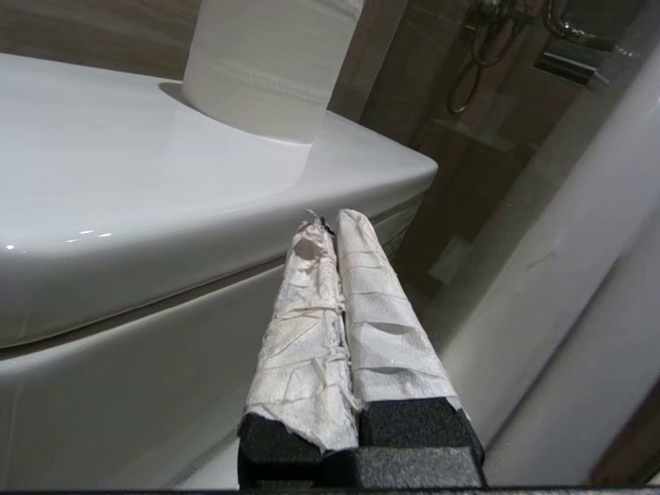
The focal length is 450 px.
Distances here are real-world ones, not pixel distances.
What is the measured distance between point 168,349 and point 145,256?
0.049 metres

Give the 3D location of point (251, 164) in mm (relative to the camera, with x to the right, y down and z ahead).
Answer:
(-39, -41, 222)

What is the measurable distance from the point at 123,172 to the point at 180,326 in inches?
2.43

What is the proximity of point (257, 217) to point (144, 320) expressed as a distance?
5.8 centimetres

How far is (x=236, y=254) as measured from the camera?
0.563 ft

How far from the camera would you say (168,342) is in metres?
0.165

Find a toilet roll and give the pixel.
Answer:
(269, 61)

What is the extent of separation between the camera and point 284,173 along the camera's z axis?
22.6cm

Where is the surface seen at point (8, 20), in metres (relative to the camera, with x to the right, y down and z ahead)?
(-0.226, -0.161, 0.296)

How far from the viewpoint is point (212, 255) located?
0.528 ft

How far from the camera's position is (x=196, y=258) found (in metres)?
0.155

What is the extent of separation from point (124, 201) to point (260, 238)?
58 millimetres

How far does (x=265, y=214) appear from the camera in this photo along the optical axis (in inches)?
7.11

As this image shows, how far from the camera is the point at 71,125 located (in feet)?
0.608

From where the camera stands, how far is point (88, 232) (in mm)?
118
